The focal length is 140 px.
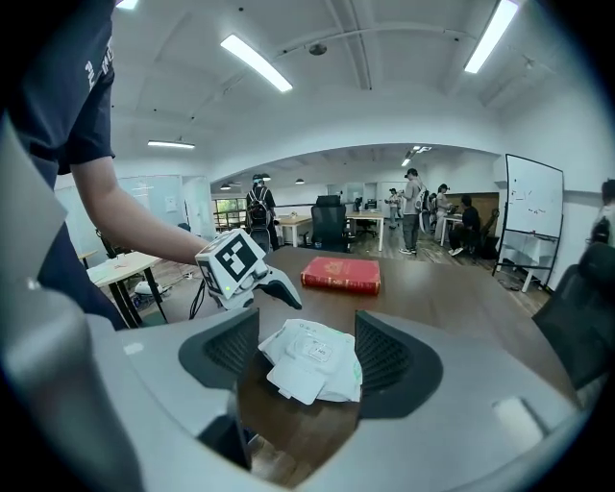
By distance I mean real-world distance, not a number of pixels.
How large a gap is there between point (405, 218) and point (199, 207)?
6501 mm

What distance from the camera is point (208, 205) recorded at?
4.623 metres

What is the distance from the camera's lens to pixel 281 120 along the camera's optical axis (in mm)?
2901

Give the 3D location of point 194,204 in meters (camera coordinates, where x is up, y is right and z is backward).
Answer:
(1.401, -4.327, -4.666)

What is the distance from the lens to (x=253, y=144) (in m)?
3.403

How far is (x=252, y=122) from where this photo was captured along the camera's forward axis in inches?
125.56

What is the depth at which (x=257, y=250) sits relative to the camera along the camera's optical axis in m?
0.226

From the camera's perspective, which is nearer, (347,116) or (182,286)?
(182,286)

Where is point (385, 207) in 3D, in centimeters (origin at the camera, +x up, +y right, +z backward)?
(125.1, 289.0, -495.5)

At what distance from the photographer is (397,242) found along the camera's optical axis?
3.402 meters

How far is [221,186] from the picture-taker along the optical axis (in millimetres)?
4787

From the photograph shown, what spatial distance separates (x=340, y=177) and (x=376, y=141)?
8.366 ft

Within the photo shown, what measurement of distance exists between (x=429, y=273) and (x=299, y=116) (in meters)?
3.763

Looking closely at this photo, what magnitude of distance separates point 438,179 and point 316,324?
5.873 m

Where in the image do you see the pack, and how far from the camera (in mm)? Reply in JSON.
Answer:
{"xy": [313, 359], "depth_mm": 217}

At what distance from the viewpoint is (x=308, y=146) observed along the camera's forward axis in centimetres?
285.1

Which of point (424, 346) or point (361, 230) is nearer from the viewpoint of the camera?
point (424, 346)

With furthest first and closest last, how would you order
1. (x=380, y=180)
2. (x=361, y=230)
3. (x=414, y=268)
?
(x=380, y=180) > (x=361, y=230) > (x=414, y=268)
